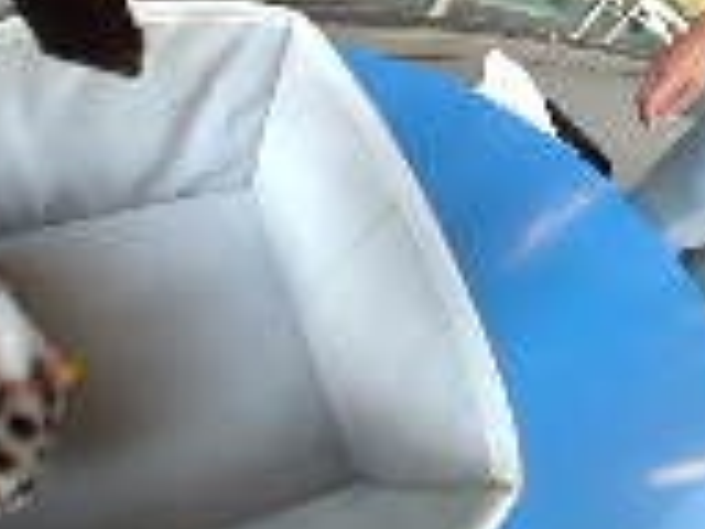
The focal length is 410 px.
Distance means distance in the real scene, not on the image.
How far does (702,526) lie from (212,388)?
48.7cm

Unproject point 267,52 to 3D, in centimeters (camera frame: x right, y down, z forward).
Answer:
(-4.5, -10.6, 19.3)

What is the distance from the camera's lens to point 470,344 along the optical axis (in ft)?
0.430

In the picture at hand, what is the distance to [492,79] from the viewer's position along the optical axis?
0.826m

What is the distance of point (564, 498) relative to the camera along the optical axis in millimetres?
273

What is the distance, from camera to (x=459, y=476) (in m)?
0.136

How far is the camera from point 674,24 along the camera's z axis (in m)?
2.875

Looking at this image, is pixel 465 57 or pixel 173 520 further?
pixel 465 57

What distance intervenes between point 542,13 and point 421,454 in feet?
8.833

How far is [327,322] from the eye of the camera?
0.221 metres

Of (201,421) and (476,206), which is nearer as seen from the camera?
(201,421)

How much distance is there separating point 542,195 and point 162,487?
43.1 centimetres

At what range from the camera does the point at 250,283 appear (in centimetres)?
26.9

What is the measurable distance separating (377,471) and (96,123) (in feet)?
0.748

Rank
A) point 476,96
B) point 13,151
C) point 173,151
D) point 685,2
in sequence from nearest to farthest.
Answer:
point 13,151 → point 173,151 → point 476,96 → point 685,2

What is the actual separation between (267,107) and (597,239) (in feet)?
1.273

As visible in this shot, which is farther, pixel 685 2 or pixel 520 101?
pixel 685 2

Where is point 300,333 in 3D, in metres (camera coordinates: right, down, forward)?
(-0.033, 0.044, 0.262)

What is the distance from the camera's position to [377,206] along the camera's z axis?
16.3 cm

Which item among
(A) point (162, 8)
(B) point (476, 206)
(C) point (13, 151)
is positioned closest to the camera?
(A) point (162, 8)

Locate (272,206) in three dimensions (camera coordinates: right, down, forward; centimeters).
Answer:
(-5.2, -3.7, 26.6)

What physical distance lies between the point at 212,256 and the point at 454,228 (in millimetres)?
205

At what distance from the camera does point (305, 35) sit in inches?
6.91
